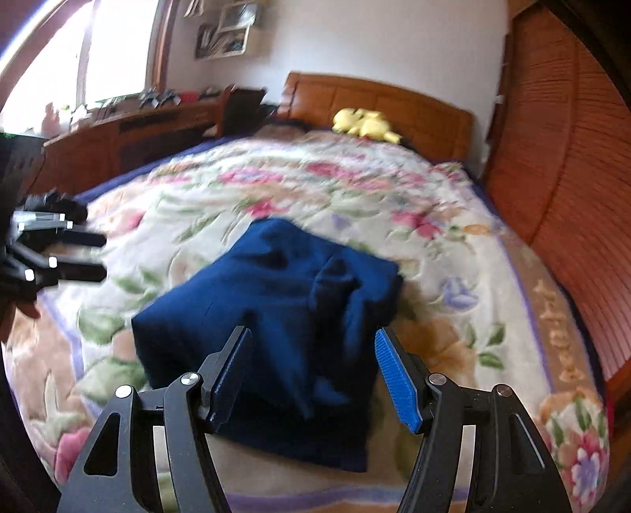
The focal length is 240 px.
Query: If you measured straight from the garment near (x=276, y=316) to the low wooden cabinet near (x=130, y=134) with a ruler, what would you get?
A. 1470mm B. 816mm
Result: A.
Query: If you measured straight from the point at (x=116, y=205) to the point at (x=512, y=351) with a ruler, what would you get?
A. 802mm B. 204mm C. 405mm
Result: A.
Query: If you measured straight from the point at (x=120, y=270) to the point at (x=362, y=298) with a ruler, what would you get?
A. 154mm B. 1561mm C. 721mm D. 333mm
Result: D.
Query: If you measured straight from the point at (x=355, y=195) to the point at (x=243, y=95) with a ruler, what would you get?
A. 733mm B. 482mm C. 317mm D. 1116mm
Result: D.
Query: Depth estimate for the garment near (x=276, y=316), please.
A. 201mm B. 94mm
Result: A.
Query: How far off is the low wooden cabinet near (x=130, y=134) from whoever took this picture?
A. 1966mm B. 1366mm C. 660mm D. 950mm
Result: D.
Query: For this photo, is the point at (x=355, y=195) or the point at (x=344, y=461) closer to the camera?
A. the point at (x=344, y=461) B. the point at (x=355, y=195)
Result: A.
